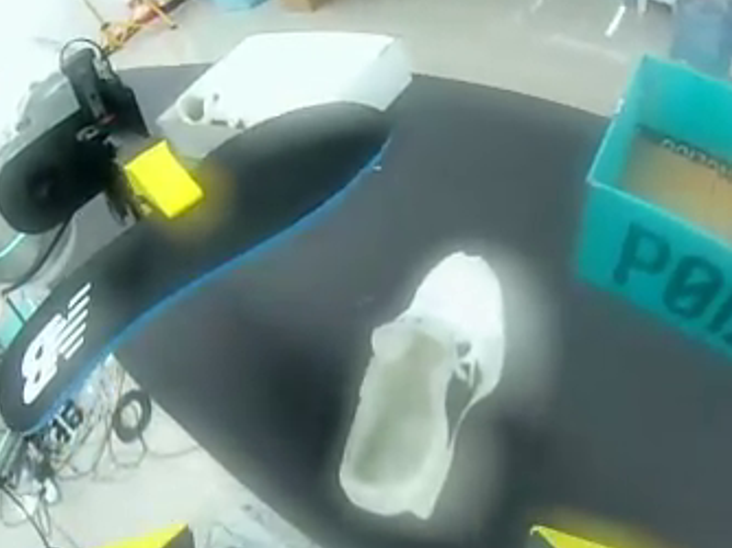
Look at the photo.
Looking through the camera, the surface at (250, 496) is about 1.21 m away.
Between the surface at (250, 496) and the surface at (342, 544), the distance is 0.93 m.
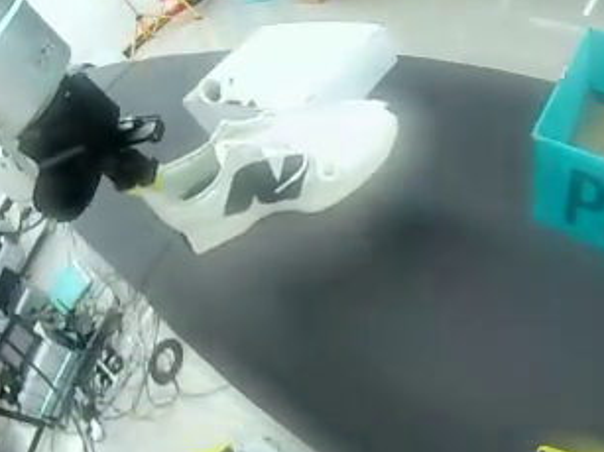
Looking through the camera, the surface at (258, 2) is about 3.59 m away.
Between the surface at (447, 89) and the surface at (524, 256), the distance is 0.38 m.
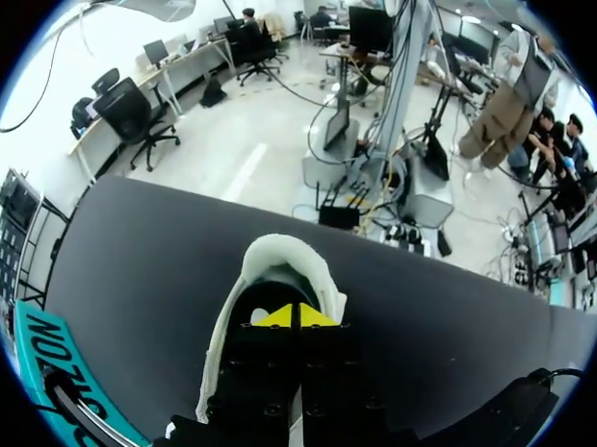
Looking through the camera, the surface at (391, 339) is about 0.17 m away.
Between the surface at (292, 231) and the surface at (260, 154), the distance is 1.35 m.
